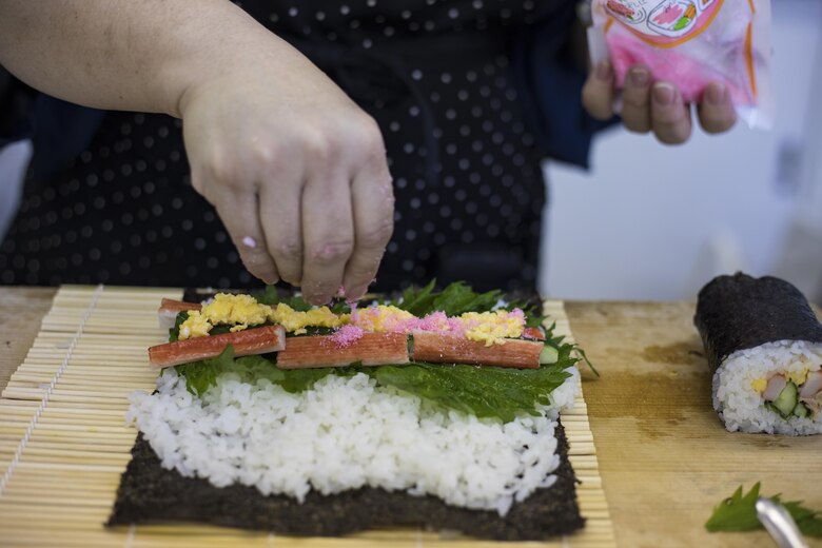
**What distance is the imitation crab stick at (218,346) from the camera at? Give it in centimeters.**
~60.0 cm

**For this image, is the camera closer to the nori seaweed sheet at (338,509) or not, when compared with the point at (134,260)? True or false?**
True

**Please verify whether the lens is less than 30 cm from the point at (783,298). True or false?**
False

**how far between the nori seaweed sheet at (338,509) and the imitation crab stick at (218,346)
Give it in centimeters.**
~11.3 cm

